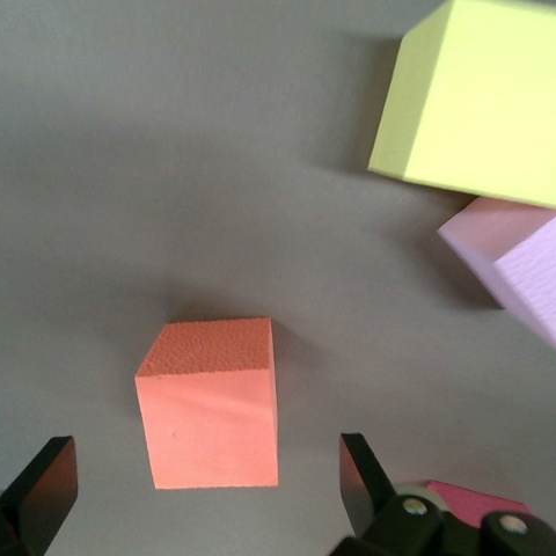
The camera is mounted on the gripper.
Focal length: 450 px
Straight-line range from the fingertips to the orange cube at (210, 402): 0.029 meters.
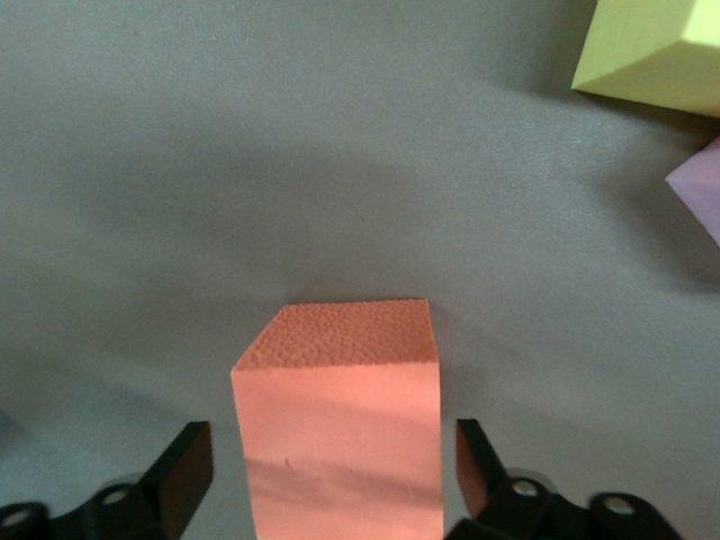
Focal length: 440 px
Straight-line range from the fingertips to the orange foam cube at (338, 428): 0.047 meters.
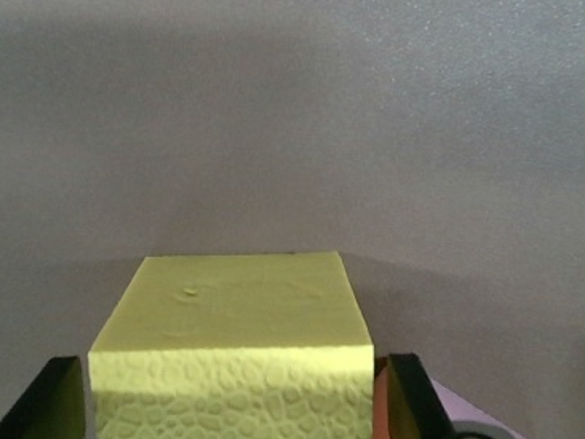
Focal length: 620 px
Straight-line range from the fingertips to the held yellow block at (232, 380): 0.037 meters.
